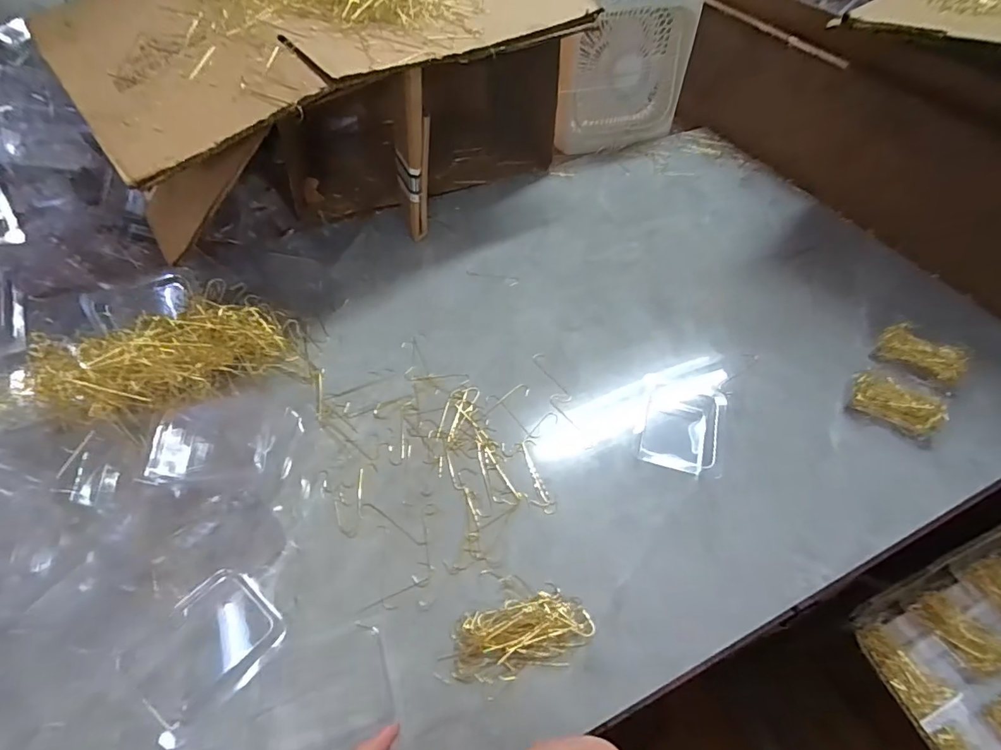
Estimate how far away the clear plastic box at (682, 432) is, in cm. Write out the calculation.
Endpoints: (712, 390), (695, 476)
Physical size ≈ 7.7 cm
Apparent size = √((712 - 695)² + (476 - 390)²) = 88 px
Focal length ≈ 490 px
Distance from the camera = focal length · physical size / apparent size = 490 · 7.7 / 88 = 42.9 cm
